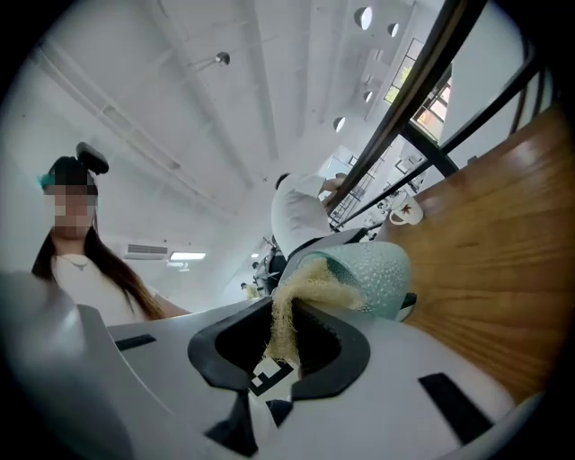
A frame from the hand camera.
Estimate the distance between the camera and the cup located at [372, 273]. 0.08 metres
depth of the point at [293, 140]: 3.86 metres
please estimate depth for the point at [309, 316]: 0.08 metres
